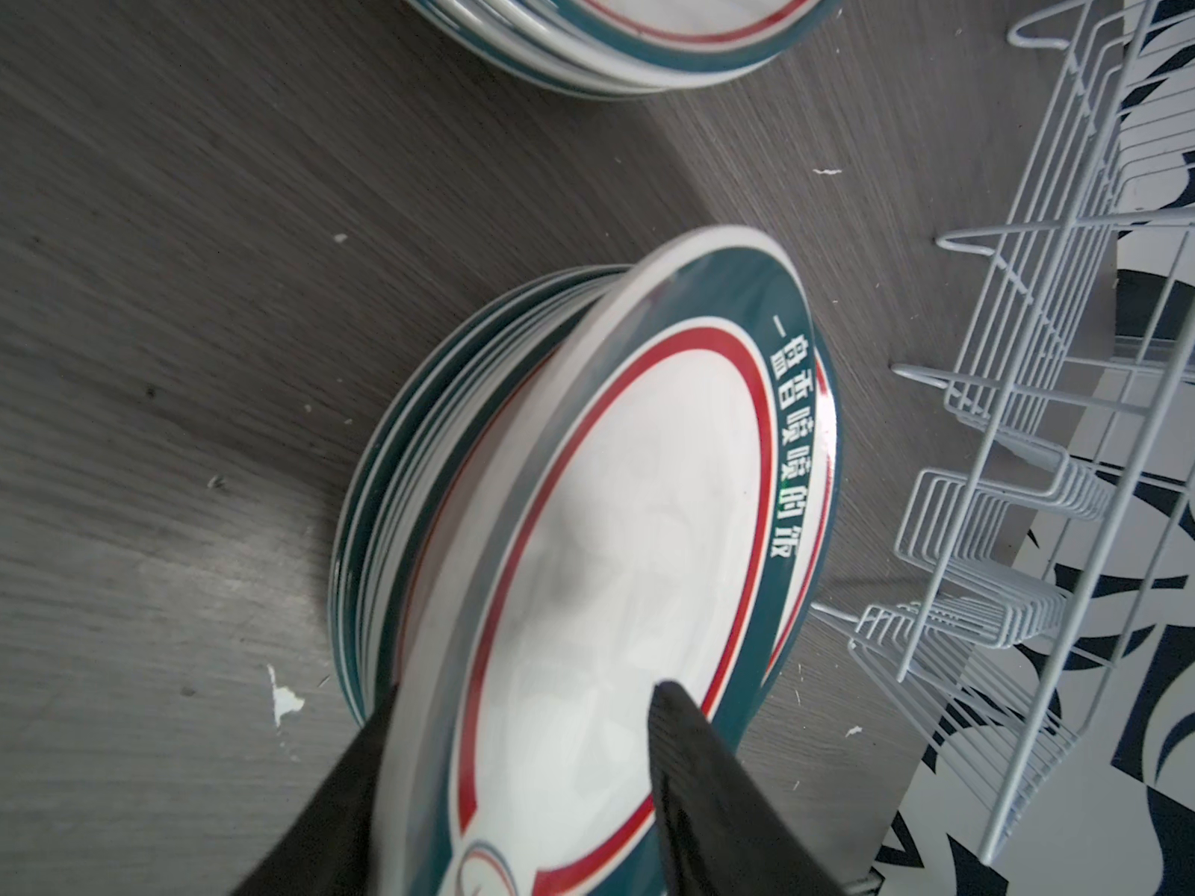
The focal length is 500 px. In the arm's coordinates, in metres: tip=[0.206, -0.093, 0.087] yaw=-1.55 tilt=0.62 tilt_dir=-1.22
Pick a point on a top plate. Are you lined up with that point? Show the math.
Top plate: at (636, 505)
Where the gripper would land, going straight down: (490, 668)
Gap right in the picture ≈ 0.055 m
Gap up in the picture ≈ 0.016 m
Picture right, in the arm's axes = (cos(yaw), sin(yaw)) = (cos(-1.55), sin(-1.55)) = (0.021, -1.000)
Picture up, in the arm's axes = (-sin(yaw), cos(yaw)) = (1.000, 0.021)
Move = gap right × picture right + gap up × picture up = 0.055 × (0.021, -1.000) + 0.016 × (1.000, 0.021) = (0.017, -0.055) m
Goal = tip + move = (0.206, -0.093) + (0.017, -0.055) = (0.223, -0.148) m
Length of the move = √(0.017² + (-0.055)²) = 0.058 m
Lined up (within 0.02 m)? 0.058 ≥ 0.02, so no
